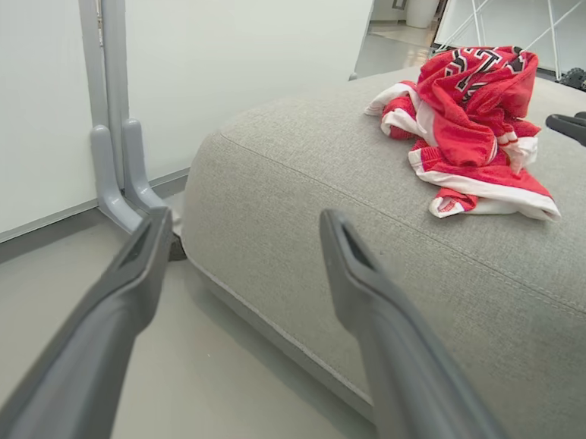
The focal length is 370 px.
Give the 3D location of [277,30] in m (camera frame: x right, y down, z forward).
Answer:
(-0.038, -0.496, 0.953)

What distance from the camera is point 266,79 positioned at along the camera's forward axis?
1008 mm

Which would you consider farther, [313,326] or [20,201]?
[20,201]

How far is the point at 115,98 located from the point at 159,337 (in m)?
0.446

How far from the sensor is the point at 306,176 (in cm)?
44.2

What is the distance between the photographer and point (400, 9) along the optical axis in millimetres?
4401

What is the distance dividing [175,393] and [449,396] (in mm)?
552

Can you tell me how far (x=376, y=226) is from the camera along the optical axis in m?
0.402

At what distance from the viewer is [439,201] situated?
0.383m

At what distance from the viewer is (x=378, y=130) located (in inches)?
19.86

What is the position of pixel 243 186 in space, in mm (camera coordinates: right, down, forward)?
(-63, -42, 473)

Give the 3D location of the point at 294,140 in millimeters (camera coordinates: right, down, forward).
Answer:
(2, -102, 479)

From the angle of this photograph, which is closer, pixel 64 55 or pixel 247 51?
pixel 64 55

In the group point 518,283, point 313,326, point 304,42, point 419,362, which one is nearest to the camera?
point 419,362

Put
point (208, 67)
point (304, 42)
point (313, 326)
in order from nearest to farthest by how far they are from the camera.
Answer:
point (313, 326) < point (208, 67) < point (304, 42)

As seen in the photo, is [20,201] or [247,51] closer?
[20,201]

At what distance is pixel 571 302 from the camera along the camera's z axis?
34.8 cm

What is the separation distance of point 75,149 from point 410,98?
0.571 metres

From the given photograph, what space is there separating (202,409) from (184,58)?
659 millimetres

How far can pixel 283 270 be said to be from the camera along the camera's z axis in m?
0.466

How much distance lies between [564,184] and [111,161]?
28.12 inches

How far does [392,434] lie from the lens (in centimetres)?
6.9

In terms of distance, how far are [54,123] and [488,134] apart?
0.639 meters
